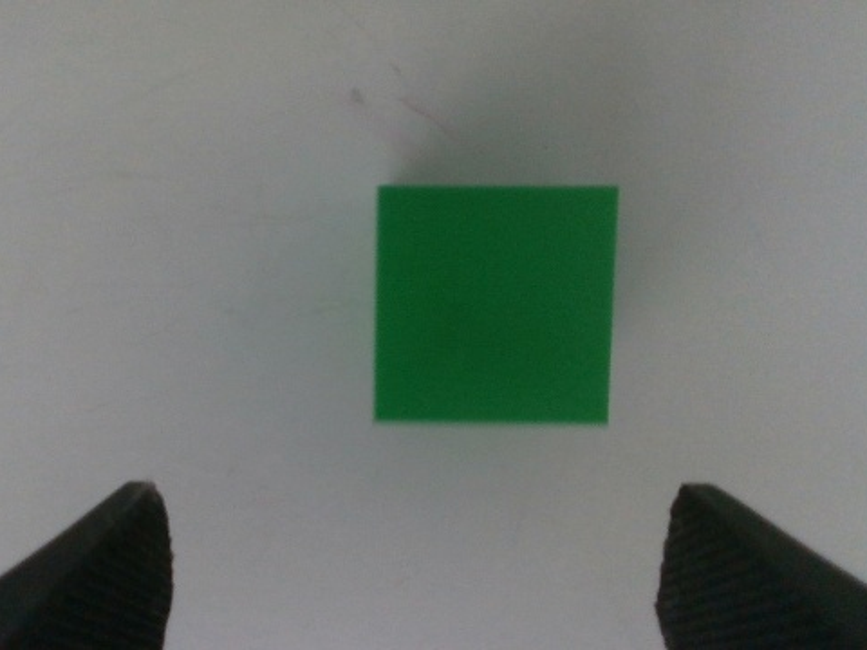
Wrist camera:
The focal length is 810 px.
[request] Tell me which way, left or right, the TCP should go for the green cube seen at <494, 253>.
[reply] right
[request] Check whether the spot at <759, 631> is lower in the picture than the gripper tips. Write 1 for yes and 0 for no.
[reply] 1
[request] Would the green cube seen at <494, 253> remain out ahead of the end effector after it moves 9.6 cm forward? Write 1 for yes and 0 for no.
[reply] 0
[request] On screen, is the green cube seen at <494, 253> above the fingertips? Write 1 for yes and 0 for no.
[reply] 1
